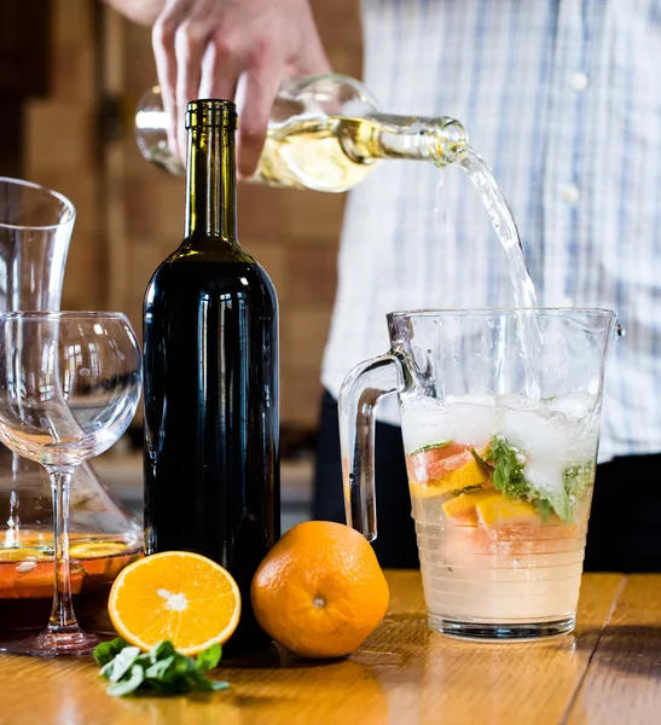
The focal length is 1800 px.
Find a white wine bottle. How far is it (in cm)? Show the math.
Position in the image: (322, 135)
Edge pixels: (135, 133), (467, 138)
Size in pixels = √((467 - 135)² + (138 - 133)²) = 332 px
Physical size ≈ 22.9 cm
Distance = focal length × physical size / size in pixels = 1800 × 22.9 / 332 = 124.2 cm
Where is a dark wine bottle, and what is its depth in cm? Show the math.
Position in the image: (212, 376)
Edge pixels: (207, 100), (241, 642)
Size in pixels = √((241 - 207)² + (642 - 100)²) = 543 px
Physical size ≈ 28.9 cm
Distance = focal length × physical size / size in pixels = 1800 × 28.9 / 543 = 95.8 cm
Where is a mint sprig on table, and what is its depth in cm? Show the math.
Position in the image: (156, 668)
Edge pixels: (97, 661), (227, 683)
Size in pixels = √((227 - 97)² + (683 - 661)²) = 132 px
Physical size ≈ 6.5 cm
Distance = focal length × physical size / size in pixels = 1800 × 6.5 / 132 = 88.6 cm
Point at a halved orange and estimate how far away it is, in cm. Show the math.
Position in the image: (174, 602)
Edge pixels: (109, 599), (239, 604)
Size in pixels = √((239 - 109)² + (604 - 599)²) = 130 px
Physical size ≈ 6.7 cm
Distance = focal length × physical size / size in pixels = 1800 × 6.7 / 130 = 92.8 cm
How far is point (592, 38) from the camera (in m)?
1.419
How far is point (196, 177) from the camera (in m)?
0.980
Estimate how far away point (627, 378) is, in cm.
139.0
